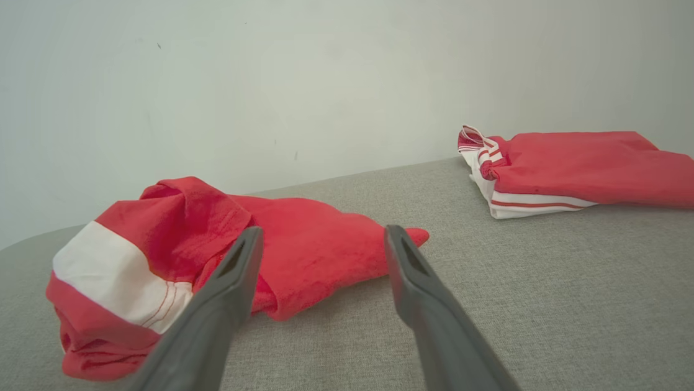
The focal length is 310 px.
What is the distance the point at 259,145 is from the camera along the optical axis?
0.623 meters

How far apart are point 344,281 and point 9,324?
356 millimetres

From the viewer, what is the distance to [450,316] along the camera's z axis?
73mm

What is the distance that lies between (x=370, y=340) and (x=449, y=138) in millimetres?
499

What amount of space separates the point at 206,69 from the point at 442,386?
64.2 centimetres

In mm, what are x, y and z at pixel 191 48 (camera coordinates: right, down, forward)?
(-280, -265, 559)

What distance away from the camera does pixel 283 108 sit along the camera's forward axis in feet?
1.957

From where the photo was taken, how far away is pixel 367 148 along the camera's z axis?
0.622 metres

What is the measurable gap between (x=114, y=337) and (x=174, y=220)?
8.2cm

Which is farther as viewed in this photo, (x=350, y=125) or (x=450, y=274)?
(x=350, y=125)

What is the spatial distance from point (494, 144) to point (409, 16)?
12.03 inches

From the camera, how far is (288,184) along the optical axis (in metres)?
0.654

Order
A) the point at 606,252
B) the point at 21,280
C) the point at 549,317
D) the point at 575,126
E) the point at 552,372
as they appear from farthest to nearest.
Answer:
the point at 575,126, the point at 21,280, the point at 606,252, the point at 549,317, the point at 552,372

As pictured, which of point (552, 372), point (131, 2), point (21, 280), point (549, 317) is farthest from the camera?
point (131, 2)

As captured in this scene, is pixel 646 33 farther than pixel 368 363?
Yes

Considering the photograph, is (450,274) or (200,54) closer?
(450,274)

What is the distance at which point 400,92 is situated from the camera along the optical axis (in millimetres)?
584

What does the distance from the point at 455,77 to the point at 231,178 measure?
0.481m

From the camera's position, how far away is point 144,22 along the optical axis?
1.786ft

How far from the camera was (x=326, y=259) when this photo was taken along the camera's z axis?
0.661ft

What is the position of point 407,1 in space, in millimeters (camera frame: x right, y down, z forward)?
(100, -319, 533)

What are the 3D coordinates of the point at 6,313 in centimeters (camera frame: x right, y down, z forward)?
(-36.8, 12.5, 28.4)

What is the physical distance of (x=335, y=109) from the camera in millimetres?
595
